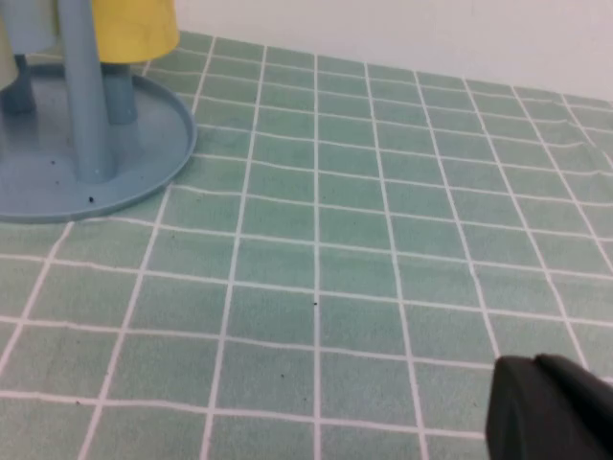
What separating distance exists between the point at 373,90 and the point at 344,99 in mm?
35

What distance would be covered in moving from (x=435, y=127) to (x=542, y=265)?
0.158 m

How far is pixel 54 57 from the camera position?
1.466 feet

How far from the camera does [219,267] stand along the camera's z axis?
319 mm

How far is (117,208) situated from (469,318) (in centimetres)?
21.0

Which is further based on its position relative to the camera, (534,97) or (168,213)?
(534,97)

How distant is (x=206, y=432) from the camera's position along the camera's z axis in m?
0.247

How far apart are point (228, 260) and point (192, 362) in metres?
0.071

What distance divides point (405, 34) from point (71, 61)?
32.2 centimetres

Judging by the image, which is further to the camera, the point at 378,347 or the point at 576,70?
the point at 576,70

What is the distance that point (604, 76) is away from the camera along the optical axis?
54.8 cm

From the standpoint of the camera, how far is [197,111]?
1.423ft

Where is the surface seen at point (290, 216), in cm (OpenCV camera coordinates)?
(-0.5, -1.3, 36.1)

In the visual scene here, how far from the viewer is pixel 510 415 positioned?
0.327 ft

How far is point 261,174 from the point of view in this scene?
0.388 m

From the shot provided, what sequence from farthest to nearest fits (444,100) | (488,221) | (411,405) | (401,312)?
(444,100) > (488,221) > (401,312) > (411,405)

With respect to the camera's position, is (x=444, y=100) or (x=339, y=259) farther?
(x=444, y=100)

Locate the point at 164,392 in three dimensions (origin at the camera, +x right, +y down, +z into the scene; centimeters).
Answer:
(-6.0, 6.9, 25.8)

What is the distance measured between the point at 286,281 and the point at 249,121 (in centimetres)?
16.3

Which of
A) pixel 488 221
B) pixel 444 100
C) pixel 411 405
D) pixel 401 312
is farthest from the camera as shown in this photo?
pixel 444 100

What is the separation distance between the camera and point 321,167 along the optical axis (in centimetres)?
40.6

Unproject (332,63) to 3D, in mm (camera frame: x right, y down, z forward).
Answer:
(31, -159, 530)

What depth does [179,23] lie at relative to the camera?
52.6 cm
